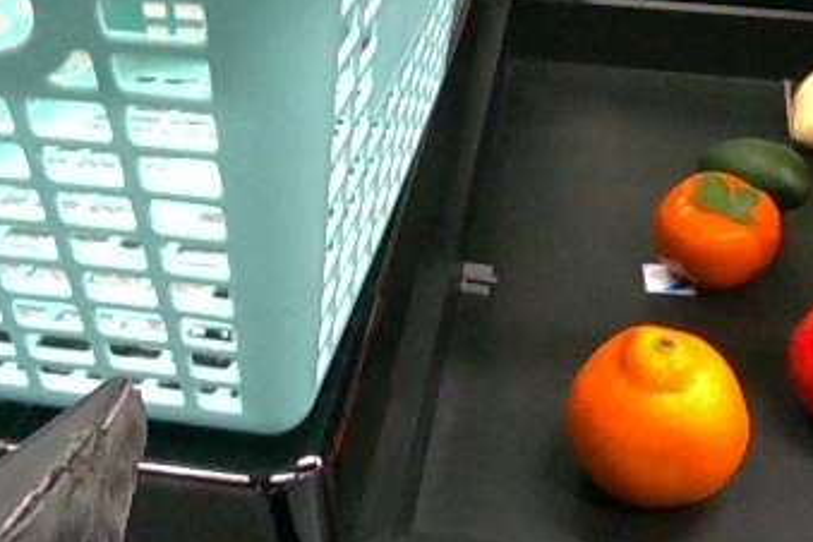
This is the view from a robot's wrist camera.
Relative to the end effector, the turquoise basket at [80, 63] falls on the left.
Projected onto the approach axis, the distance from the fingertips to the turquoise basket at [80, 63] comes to 13.9cm.
